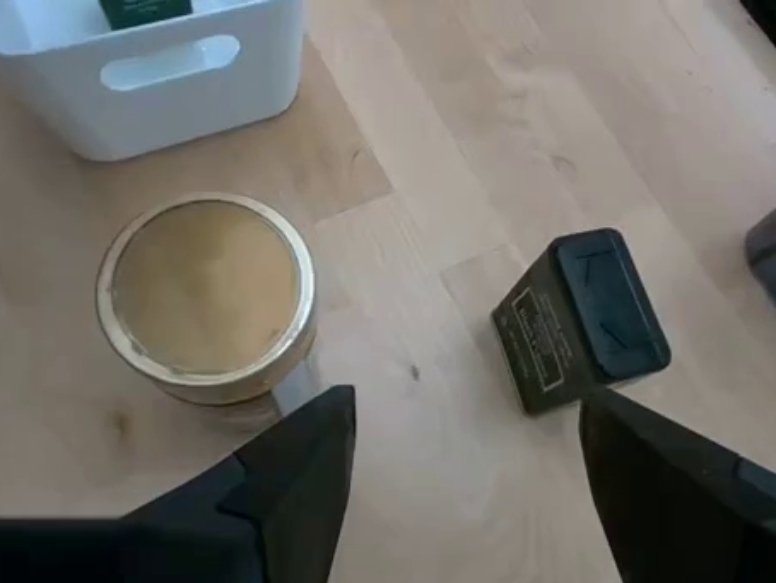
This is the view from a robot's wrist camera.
| horizontal and vertical TCP correction for the white bin seen at x=141, y=88 (inches; positive means left and up) | (5.1, 2.5) |
| claw alignment to the tan-lidded jar seen at x=204, y=279 (inches; count left and up as positive) | (2.7, 0.4) |
| the tan-lidded jar seen at x=204, y=279 offset from the jaw tips along pointing direction (inches) | 2.0 |
| the white bin seen at x=141, y=88 camera range (inches) | 9.4 |
